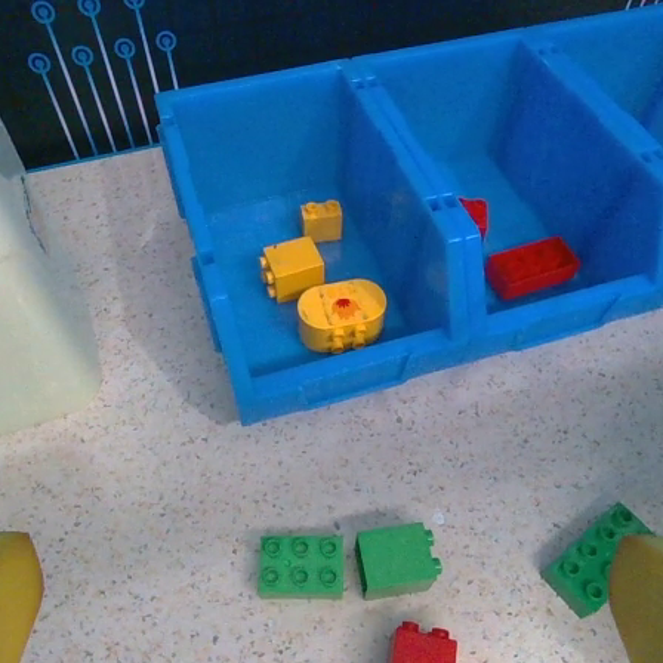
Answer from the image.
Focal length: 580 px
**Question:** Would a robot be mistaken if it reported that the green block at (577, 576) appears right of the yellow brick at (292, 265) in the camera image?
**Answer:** no

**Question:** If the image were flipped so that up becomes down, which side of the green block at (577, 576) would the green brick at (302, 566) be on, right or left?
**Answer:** left

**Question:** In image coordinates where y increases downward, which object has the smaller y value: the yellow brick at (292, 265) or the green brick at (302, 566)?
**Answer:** the yellow brick

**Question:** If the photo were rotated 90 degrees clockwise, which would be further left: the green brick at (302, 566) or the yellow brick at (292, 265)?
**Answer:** the green brick

